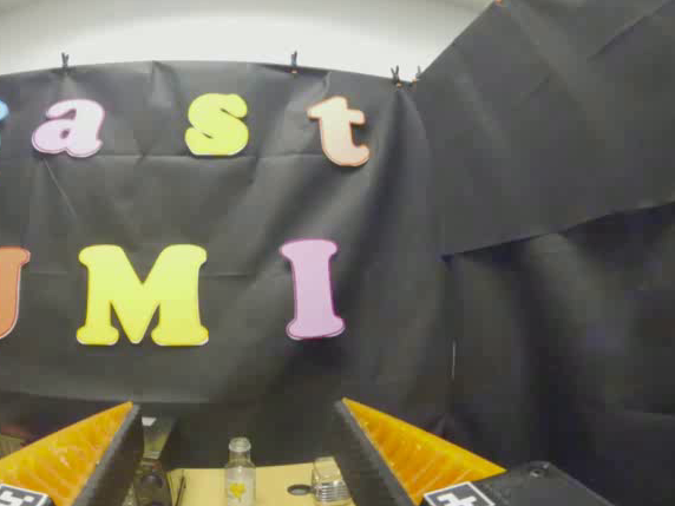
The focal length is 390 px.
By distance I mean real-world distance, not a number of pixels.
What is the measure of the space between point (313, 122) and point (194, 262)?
2.191 ft

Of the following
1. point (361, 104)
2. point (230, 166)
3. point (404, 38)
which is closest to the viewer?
point (230, 166)

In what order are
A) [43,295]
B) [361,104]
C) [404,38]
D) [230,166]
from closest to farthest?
[43,295]
[230,166]
[361,104]
[404,38]

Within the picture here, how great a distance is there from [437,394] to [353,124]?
3.469ft

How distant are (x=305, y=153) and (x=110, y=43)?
4.111 ft

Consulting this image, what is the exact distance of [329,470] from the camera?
686 mm

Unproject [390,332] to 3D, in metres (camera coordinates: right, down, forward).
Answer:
(0.169, 0.268, 1.132)

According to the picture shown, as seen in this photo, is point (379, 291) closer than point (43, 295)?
No

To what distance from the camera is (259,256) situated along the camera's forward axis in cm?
105.2

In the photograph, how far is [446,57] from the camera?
1.17 meters

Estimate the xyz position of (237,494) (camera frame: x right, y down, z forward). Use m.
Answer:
(-0.156, 0.536, 0.580)

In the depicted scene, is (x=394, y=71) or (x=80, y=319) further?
(x=394, y=71)

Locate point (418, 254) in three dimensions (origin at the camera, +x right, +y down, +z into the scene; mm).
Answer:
(266, 4, 1215)

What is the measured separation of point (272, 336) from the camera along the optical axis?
1.01 meters

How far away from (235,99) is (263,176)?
340 mm

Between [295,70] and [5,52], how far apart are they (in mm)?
1632

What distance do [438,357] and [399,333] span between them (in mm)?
173

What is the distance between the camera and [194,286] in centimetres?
97.3

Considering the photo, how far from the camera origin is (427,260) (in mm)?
1222

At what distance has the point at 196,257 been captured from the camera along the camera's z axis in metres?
0.99

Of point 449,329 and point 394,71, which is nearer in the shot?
point 449,329

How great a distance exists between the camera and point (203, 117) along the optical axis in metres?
1.09

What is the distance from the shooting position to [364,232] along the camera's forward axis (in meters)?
1.16
